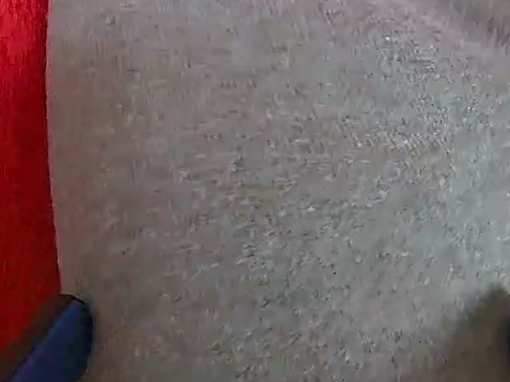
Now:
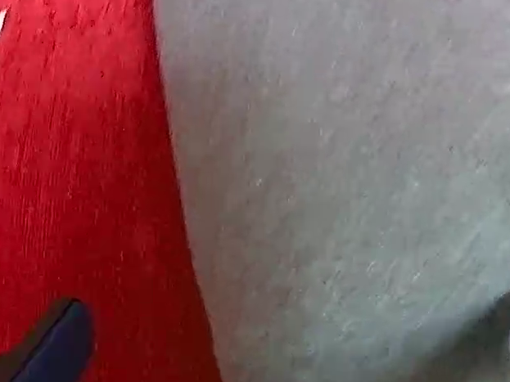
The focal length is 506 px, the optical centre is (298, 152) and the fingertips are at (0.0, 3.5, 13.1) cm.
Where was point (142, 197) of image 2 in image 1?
[23, 204]
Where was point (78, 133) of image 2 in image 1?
out of view
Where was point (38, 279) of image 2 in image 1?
out of view
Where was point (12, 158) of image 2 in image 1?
out of view
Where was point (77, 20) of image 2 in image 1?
out of view
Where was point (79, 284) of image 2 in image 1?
out of view
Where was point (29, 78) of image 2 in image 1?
out of view
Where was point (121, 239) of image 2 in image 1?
[2, 247]
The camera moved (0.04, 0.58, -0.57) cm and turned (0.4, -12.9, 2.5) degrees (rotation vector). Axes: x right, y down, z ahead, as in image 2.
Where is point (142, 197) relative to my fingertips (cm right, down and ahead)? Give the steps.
Same point in image 1: (23, 204)
Lens distortion: too large to triangulate
Depth by eye ≈ 17.8 cm
Right of the camera ≈ -5.7 cm
Down from the camera ≈ 1.6 cm
From the fingertips = (right, down, depth) − fingertips = (-5.7, 1.6, 17.8) − (0.0, 3.5, 13.1) = (-5.7, -1.9, 4.7) cm
If I closed now, would that point be between the fingertips? no
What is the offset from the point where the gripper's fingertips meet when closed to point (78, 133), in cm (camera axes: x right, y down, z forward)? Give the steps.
Same point in image 1: out of view, so can't triangulate
Depth by eye ≈ 19.1 cm
Right of the camera ≈ -8.9 cm
Down from the camera ≈ -0.8 cm
From the fingertips = (right, down, depth) − fingertips = (-8.9, -0.8, 19.1) − (0.0, 3.5, 13.1) = (-8.9, -4.3, 6.0) cm
If I closed now, would that point be between the fingertips? no
